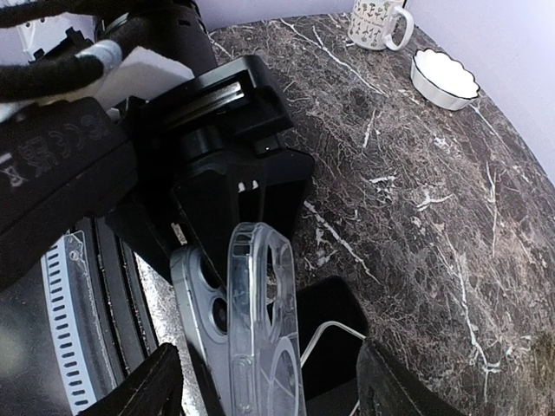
point-to-point distance the spot at 173,108–the spot at 239,350 (cm) ... 8.6
range to the spot at 487,199 (cm) ... 36.4
camera-to-spot at 417,143 distance (cm) ... 40.0
the spot at 239,350 vs the spot at 83,180 nearer ... spot at 83,180
the spot at 475,237 depth from viewpoint (cm) ... 33.5
